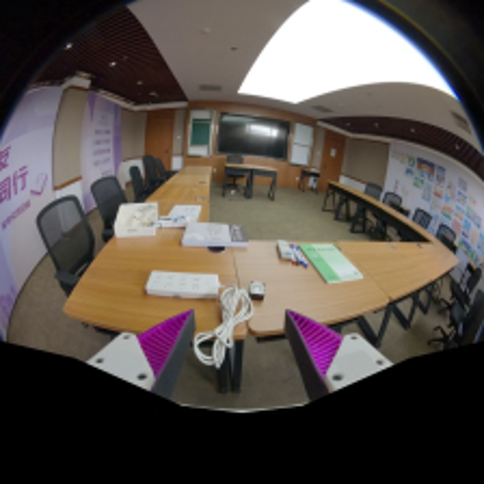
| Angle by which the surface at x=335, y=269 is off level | 2 degrees |
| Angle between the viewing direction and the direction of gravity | 62 degrees |
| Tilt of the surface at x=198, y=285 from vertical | 88 degrees |
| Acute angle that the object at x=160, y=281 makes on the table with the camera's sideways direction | 6 degrees |
